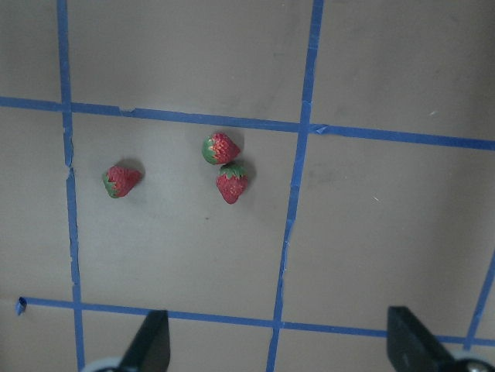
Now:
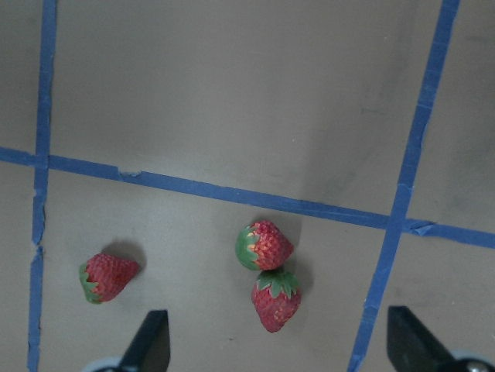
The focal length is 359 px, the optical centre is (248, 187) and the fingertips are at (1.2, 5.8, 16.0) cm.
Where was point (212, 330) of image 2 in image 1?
[193, 212]
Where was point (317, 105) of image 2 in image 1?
[245, 53]
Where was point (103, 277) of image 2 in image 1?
[118, 178]
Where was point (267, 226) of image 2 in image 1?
[220, 135]
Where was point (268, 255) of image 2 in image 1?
[222, 151]
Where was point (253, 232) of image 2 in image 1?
[211, 139]
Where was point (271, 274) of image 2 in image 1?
[227, 166]
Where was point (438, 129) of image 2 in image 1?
[322, 62]
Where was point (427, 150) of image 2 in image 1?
[317, 77]
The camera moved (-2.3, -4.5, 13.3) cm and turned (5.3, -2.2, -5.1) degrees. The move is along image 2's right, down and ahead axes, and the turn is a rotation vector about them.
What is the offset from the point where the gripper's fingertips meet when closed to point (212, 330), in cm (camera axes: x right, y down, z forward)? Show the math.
In image 1: (193, 212)
Lens distortion: small
With the camera's turn undone = (193, 212) rotated by (-5.3, 2.2, 5.1) degrees = (203, 241)
Disparity in y = 241 - 330 = -89 px
Pixels from centre = 241 - 187 = 54 px
Depth = (focal length · move down - pixels from centre · move ahead) / disparity = (359 · (-4.5) - 54 · 13.3) / (-89) = (-1615.5 - 718.2) / (-89) = -2333.7 / (-89) = 26.2 cm
Right of the camera = (x - centre x) · depth / focal length = (212 - 248) · 26.2 / 359 = -2.6 cm
Down from the camera = (y - centre y) · depth / focal length = (330 - 187) · 26.2 / 359 = 10.4 cm
From the fingertips = (right, down, depth) - fingertips = (-2.6, 10.4, 26.2) - (1.2, 5.8, 16.0) = (-3.8, 4.6, 10.2) cm
Is that point where the fingertips would close? no
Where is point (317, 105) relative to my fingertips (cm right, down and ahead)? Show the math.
In image 1: (245, 53)
Lens distortion: small
With the camera's turn undone = (245, 53) rotated by (-5.3, 2.2, 5.1) degrees = (269, 90)
Disparity in x = 269 - 317 = -48 px
Pixels from centre = 269 - 248 = 21 px
Depth = (focal length · move right - pixels from centre · move ahead) / disparity = (359 · (-2.3) - 21 · 13.3) / (-48) = (-825.7 - 279.3) / (-48) = -1105 / (-48) = 23.0 cm
Right of the camera = (x - centre x) · depth / focal length = (317 - 248) · 23.0 / 359 = 4.4 cm
Down from the camera = (y - centre y) · depth / focal length = (105 - 187) · 23.0 / 359 = -5.3 cm
From the fingertips = (right, down, depth) - fingertips = (4.4, -5.3, 23.0) - (1.2, 5.8, 16.0) = (3.2, -11.1, 7.0) cm
Is that point where the fingertips would close? no
